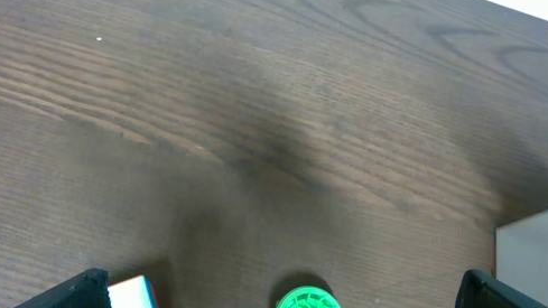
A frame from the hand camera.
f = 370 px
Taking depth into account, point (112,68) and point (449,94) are 35.7 cm apart.
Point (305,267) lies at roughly 29.1 cm from the camera.
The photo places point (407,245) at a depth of 31.6 cm.
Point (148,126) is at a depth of 32.0 cm.
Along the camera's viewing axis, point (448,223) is 33.5 cm out.
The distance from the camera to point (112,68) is 33.9 cm.
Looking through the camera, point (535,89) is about 44.3 cm away.
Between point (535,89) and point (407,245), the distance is 29.1 cm.
